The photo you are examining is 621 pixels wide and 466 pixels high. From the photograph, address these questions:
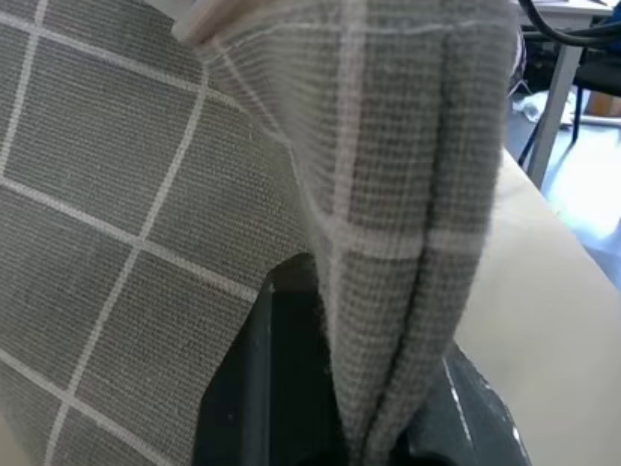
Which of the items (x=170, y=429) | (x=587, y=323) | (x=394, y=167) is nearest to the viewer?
(x=394, y=167)

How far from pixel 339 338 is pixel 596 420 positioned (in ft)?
0.566

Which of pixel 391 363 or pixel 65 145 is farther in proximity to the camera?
pixel 65 145

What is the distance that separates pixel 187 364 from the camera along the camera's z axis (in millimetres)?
102

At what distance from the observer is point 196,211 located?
0.340 feet

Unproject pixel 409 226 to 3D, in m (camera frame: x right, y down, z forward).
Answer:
(0.010, -0.001, 0.059)

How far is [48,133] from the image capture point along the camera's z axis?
0.121 m

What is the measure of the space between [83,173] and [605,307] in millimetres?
225

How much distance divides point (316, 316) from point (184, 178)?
0.047 meters

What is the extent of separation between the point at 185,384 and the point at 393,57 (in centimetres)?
6.8

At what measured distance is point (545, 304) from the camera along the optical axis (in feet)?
0.839

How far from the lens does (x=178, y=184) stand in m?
0.106

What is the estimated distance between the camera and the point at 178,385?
10.2cm

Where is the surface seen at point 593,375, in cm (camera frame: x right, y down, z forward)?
(10.3, 5.2, 21.8)

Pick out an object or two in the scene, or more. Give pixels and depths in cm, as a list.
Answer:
- grey plaid pouch [107, 250]: 11.4 cm

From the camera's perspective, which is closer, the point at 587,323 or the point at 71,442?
the point at 71,442

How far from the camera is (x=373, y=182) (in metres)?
0.059

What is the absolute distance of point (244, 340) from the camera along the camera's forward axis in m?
0.067
